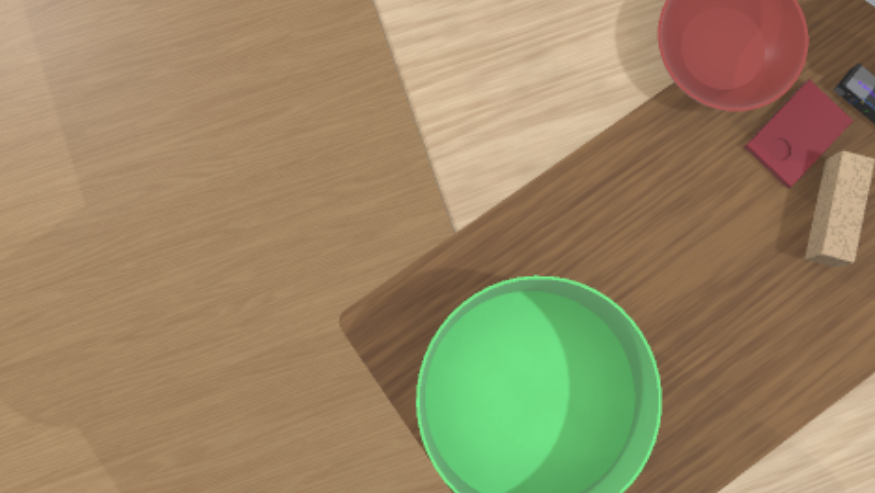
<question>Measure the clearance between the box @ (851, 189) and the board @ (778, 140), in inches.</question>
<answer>0.2 inches.</answer>
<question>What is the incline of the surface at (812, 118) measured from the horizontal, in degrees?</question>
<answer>0°.</answer>
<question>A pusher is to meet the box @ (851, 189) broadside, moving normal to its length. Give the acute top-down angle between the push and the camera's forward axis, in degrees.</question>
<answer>75°.</answer>
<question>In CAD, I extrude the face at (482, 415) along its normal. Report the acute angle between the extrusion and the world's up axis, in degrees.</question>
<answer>0°.</answer>
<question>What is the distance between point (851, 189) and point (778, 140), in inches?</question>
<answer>2.8 inches.</answer>
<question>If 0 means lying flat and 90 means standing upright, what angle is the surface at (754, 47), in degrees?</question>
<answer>1°.</answer>
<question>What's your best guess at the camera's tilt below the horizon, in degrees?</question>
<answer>84°.</answer>
